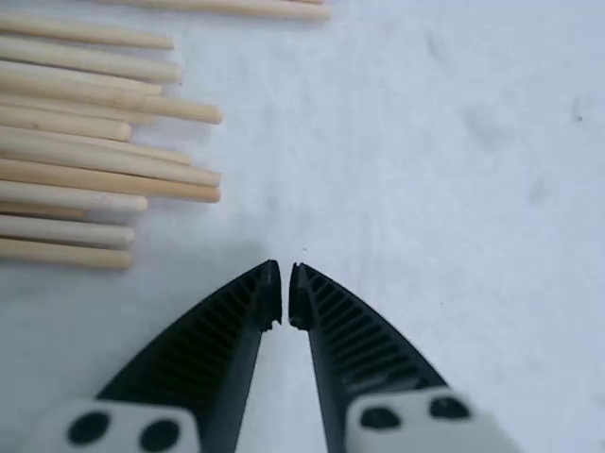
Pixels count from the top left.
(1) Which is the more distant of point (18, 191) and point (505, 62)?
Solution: Point (505, 62).
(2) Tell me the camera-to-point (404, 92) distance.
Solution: Around 0.182 m.
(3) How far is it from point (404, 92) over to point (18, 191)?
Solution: Around 0.147 m.
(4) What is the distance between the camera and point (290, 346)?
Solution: Around 0.162 m.
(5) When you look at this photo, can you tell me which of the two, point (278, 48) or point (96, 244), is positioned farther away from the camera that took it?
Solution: Point (278, 48).
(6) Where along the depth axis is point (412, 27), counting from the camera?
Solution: Around 0.185 m.
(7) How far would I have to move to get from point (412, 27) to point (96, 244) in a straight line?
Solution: Around 0.153 m.
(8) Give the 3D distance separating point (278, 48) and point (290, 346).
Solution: Around 0.116 m.
